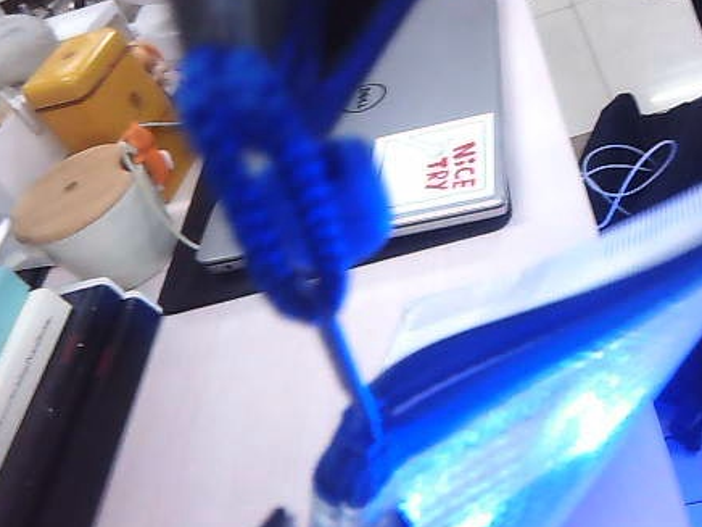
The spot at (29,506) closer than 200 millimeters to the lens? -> No
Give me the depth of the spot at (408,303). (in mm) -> 458 millimeters
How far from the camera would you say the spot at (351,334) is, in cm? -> 46.0 centimeters
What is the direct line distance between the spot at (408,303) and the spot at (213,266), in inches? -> 6.1 inches
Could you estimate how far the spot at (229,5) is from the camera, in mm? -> 63 millimeters
